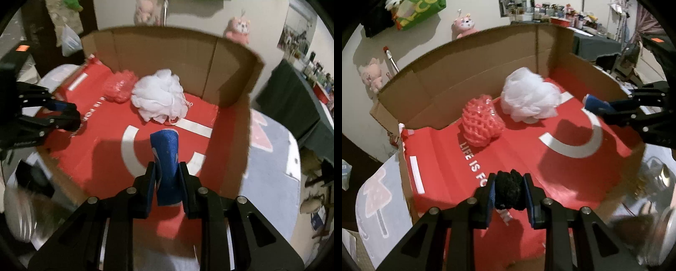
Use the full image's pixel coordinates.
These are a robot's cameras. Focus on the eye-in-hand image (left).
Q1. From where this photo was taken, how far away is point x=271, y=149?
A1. 19.9 centimetres from the camera.

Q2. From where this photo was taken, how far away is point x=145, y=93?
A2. 18.7 centimetres from the camera.

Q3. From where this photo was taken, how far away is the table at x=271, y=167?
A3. 18.0 centimetres from the camera.

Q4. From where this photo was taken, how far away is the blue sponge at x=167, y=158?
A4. 11.5 centimetres from the camera.

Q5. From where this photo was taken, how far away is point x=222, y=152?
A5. 18.1 centimetres from the camera.

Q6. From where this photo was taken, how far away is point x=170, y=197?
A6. 10.5 centimetres from the camera.

